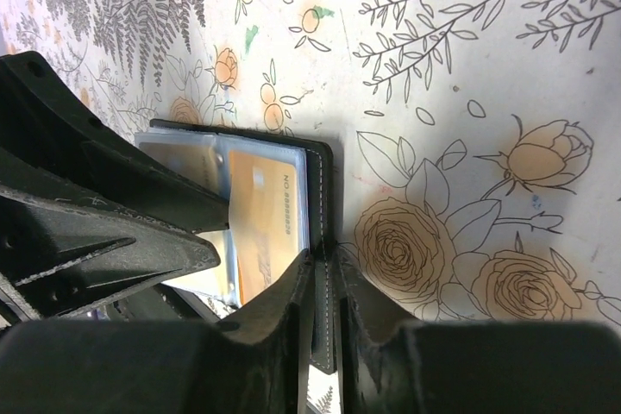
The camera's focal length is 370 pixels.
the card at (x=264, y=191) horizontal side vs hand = left
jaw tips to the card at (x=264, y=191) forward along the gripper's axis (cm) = 3
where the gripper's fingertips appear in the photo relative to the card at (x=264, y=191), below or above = below
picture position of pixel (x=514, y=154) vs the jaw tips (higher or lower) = higher
